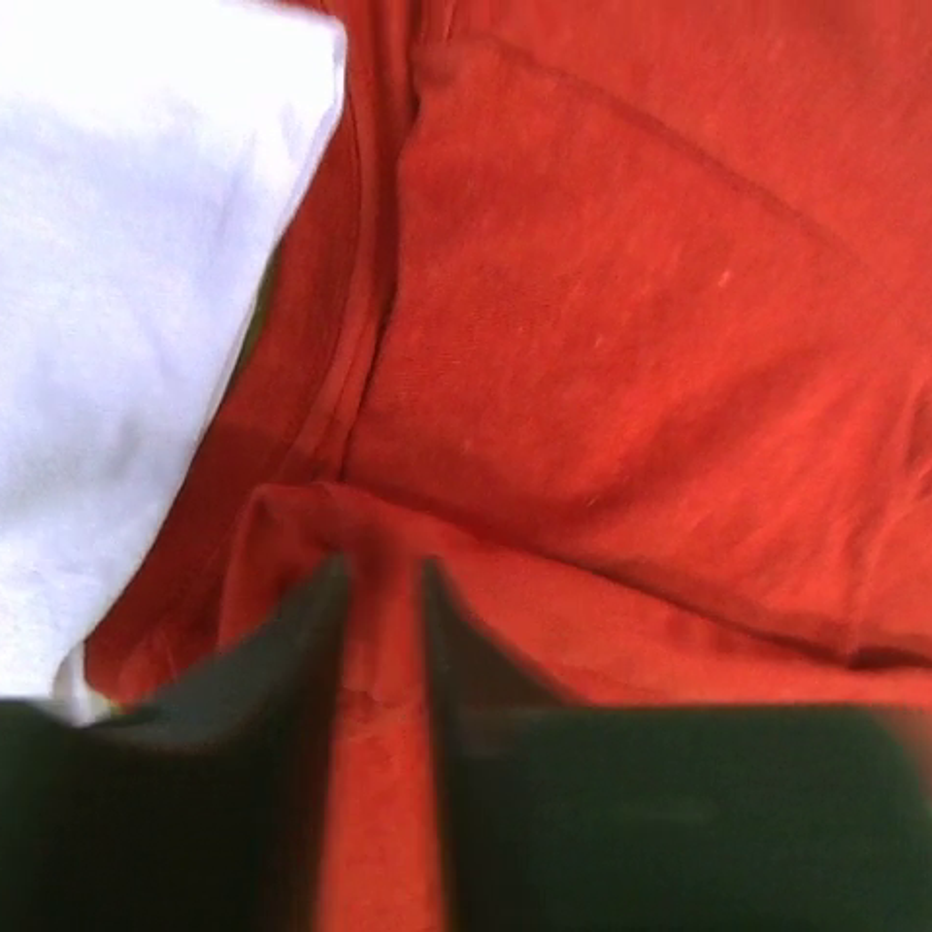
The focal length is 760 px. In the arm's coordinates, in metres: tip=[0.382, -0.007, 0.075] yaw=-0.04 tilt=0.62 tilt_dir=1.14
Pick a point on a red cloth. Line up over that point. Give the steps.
Red cloth: pixel (645, 334)
Where the gripper would land: (338, 497)
Offset right in the picture ~ 0.086 m
Offset up in the picture ~ 0.037 m
Picture right, in the arm's axes = (cos(yaw), sin(yaw)) = (cos(-0.04), sin(-0.04)) = (0.999, -0.040)
Picture up, in the arm's axes = (-sin(yaw), cos(yaw)) = (0.040, 0.999)
Move = offset right * picture right + offset up * picture up = 0.086 * (0.999, -0.040) + 0.037 * (0.040, 0.999) = (0.087, 0.034) m
Goal = tip + move = (0.382, -0.007) + (0.087, 0.034) = (0.469, 0.027) m
Distance to move = sqrt(0.087**2 + 0.034**2) = 0.093 m
Already lined up (within 0.02 m)? 0.093 >= 0.02, so no
